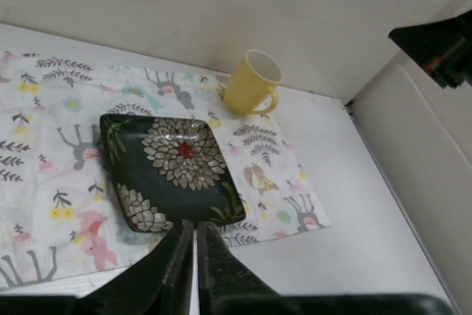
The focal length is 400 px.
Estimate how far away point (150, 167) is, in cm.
57.4
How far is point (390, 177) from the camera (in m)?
0.947
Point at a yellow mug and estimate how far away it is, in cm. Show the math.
Pixel: (257, 76)
Edges: (242, 114), (271, 57)
Apparent span = √((271 - 242)² + (114 - 57)²) = 64 px
Actual span ≈ 11.5 cm
Depth = focal length × actual span / apparent span = 400 × 11.5 / 64 = 71.9 cm
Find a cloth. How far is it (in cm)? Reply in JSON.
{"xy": [46, 214], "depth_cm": 46.6}
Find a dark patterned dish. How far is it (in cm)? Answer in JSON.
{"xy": [166, 163], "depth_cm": 59.4}
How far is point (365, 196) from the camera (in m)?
0.823
